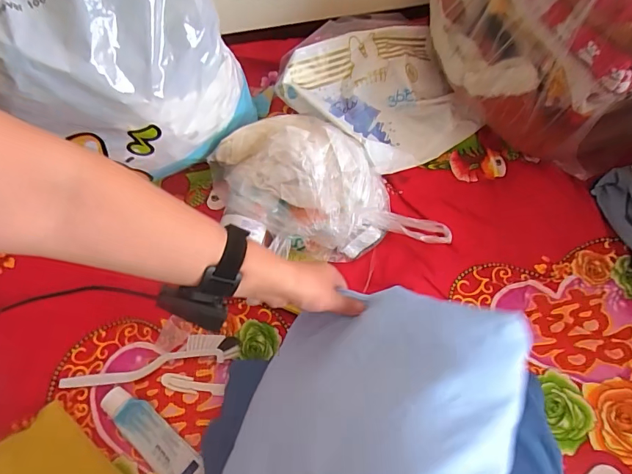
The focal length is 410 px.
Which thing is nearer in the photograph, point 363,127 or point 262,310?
point 262,310

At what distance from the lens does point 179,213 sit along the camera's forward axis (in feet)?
1.157

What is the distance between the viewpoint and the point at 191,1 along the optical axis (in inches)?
19.33

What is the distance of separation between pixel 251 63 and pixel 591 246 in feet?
2.149

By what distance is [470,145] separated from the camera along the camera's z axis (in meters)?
0.726

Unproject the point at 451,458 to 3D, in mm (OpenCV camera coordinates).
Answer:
(105, 172, 324)

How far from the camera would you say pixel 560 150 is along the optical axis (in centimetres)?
66.3

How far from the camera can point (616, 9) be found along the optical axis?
50.0 centimetres

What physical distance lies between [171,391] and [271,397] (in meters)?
0.195

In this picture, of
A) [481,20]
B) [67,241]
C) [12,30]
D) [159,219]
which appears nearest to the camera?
[67,241]

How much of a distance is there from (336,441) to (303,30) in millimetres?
682

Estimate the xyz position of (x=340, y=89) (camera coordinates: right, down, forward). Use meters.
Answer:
(0.042, -0.261, 0.729)

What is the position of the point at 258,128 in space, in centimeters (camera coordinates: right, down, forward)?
(-8.9, -16.7, 63.0)

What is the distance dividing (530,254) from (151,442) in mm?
603

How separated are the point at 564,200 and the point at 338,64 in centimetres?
43.7

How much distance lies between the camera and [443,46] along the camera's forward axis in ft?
2.244

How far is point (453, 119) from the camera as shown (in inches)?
29.40

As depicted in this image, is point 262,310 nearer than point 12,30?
No

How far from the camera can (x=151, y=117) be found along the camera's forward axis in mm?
540

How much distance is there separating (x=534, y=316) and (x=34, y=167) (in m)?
0.619

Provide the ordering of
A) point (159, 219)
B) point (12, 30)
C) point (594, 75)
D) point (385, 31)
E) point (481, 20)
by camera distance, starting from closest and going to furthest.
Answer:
1. point (159, 219)
2. point (12, 30)
3. point (594, 75)
4. point (481, 20)
5. point (385, 31)

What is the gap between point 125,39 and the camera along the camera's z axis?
483 mm

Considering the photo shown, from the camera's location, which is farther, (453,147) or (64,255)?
(453,147)
